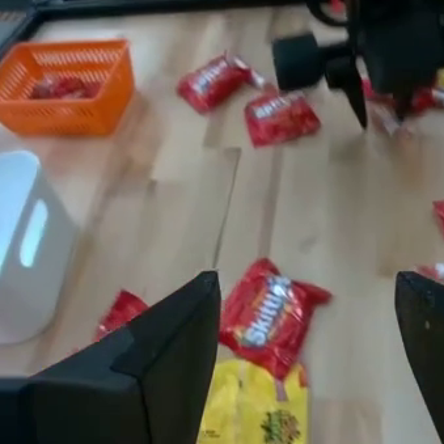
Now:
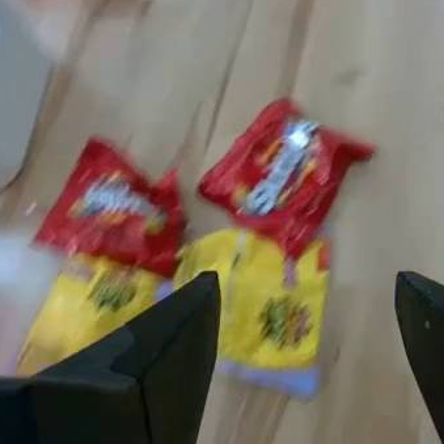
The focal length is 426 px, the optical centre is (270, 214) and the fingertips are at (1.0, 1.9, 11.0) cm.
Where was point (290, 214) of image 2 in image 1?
[276, 345]
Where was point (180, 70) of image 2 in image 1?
[182, 237]
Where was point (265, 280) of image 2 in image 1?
[262, 398]
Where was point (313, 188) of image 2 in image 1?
[291, 325]
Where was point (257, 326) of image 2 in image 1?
[260, 435]
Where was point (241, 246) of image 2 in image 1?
[242, 373]
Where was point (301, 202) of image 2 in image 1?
[284, 335]
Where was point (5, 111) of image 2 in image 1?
[47, 274]
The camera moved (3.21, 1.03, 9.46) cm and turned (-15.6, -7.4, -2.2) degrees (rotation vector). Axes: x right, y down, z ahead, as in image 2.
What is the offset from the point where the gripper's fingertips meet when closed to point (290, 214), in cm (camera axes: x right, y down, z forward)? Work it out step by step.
In image 1: (276, 345)
Lens distortion: small
Without the rotation = (276, 345) rotated by (15.6, 7.4, 2.2) degrees = (328, 227)
Disparity in x = 328 − 290 = 38 px
Pixels from centre = 328 − 270 = 58 px
Depth = (focal length × move right − pixels from centre × move ahead) / disparity = (426 × 3.21 − 58 × 9.46) / 38 = (1367.46 − 548.68) / 38 = 818.78 / 38 = 21.5 cm
Right of the camera = (x − centre x) × depth / focal length = (290 − 270) × 21.5 / 426 = 1.0 cm
Down from the camera = (y − centre y) × depth / focal length = (214 − 214) × 21.5 / 426 = 0.0 cm
From the fingertips = (right, down, depth) − fingertips = (1.0, 0.0, 21.5) − (1.0, 1.9, 11.0) = (0.0, -1.9, 10.5) cm
If I closed now, would that point be between the fingertips? no
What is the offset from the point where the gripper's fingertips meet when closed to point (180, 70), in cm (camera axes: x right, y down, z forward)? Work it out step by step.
In image 1: (182, 237)
Lens distortion: small
Without the rotation = (182, 237) rotated by (15.6, 7.4, 2.2) degrees = (239, 118)
Disparity in x = 239 − 180 = 59 px
Pixels from centre = 239 − 270 = -31 px
Depth = (focal length × move right − pixels from centre × move ahead) / disparity = (426 × 3.21 − (-31) × 9.46) / 59 = (1367.46 − (-293.26)) / 59 = 1660.72 / 59 = 28.1 cm
Right of the camera = (x − centre x) × depth / focal length = (180 − 270) × 28.1 / 426 = -5.9 cm
Down from the camera = (y − centre y) × depth / focal length = (70 − 214) × 28.1 / 426 = -9.5 cm
From the fingertips = (right, down, depth) − fingertips = (-5.9, -9.5, 28.1) − (1.0, 1.9, 11.0) = (-6.9, -11.4, 17.1) cm
If I closed now, would that point be between the fingertips? no
